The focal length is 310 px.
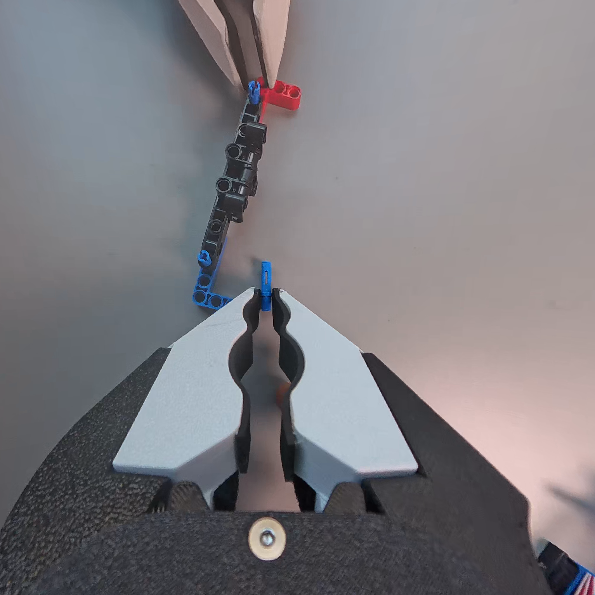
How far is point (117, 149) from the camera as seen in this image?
0.158m

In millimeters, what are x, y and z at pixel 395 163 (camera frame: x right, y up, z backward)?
(50, 69, -176)

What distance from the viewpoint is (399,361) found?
6.33 inches

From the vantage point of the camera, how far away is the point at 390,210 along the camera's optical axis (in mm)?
172

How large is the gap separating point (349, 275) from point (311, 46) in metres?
0.125

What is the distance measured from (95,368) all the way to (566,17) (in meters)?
0.315

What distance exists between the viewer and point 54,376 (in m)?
0.138

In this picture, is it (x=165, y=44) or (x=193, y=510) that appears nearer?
(x=193, y=510)

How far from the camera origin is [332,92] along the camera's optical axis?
0.583 feet

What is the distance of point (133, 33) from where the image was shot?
0.168 metres

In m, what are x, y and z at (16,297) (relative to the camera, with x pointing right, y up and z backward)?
(-0.137, -0.001, -0.141)

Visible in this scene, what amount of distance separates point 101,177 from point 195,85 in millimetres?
69

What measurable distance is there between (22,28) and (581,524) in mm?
378

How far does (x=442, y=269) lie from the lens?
17.1 cm

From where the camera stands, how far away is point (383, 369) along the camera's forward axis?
0.090 m

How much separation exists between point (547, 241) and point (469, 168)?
56mm

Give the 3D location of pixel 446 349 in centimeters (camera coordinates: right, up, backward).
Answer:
(7.5, -2.8, -16.5)

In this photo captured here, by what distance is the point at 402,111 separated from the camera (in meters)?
0.181

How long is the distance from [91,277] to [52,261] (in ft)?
0.068
